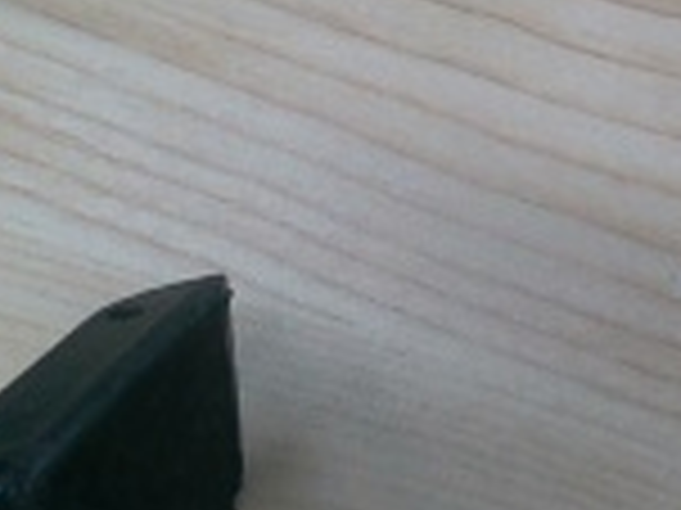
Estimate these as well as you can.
**how far the surface at column 110, row 155 from the surface at column 335, row 137
(A) 0.6 centimeters
(B) 1.3 centimeters
(C) 2.8 centimeters**
(C) 2.8 centimeters

**How far does the camera sit from the surface at column 547, row 142?
(A) 3.0 centimeters
(B) 1.5 centimeters
(C) 12.1 centimeters
(D) 6.0 centimeters**
(C) 12.1 centimeters

**Say how far the surface at column 547, row 142 is from the surface at column 11, row 236.
(A) 6.6 centimeters
(B) 1.7 centimeters
(C) 3.3 centimeters**
(A) 6.6 centimeters

**From the surface at column 236, row 146, how far is the surface at column 151, row 78? I need it in cm.**
1.7 centimeters.

**Is the surface at column 110, row 155 less than 20 centimeters from the camera?
(A) Yes
(B) No**
(A) Yes

**What distance separates the surface at column 335, row 137 from the camera?
(A) 12.7 centimeters
(B) 6.9 centimeters
(C) 23.5 centimeters**
(A) 12.7 centimeters

**camera to the surface at column 236, row 146 distance pls
(A) 12.9 centimeters
(B) 23.7 centimeters
(C) 7.0 centimeters
(D) 3.8 centimeters**
(A) 12.9 centimeters

